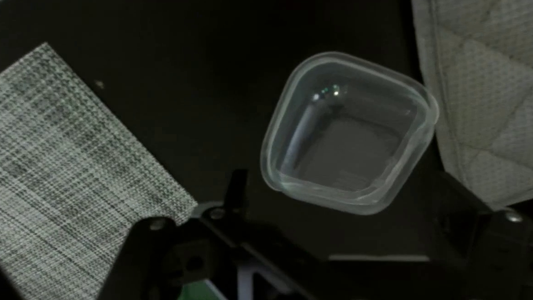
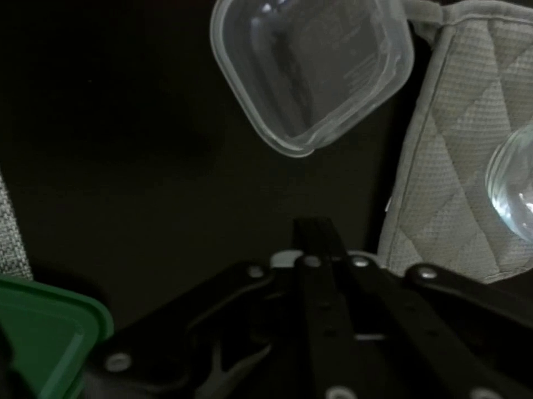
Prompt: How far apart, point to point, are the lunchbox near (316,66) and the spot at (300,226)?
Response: About 9.4 cm.

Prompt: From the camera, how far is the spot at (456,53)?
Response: About 24.1 cm.

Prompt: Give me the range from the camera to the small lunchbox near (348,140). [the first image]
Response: About 20.5 cm.

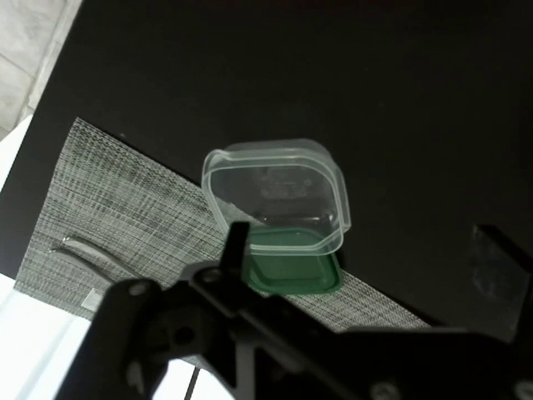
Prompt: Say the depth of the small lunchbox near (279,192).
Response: About 29.2 cm.

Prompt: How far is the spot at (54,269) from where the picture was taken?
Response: About 45.9 cm.

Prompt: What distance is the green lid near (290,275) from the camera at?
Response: About 36.5 cm.

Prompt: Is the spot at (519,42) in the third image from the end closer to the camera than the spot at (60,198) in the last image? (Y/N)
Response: Y.

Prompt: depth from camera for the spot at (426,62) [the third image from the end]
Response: About 17.8 cm.

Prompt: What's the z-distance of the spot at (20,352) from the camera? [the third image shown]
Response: About 99.3 cm.

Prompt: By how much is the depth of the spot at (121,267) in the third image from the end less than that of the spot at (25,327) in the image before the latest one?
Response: 9.7 cm.

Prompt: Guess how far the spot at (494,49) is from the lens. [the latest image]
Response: About 19.4 cm.

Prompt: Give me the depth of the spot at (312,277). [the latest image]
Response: About 35.7 cm.

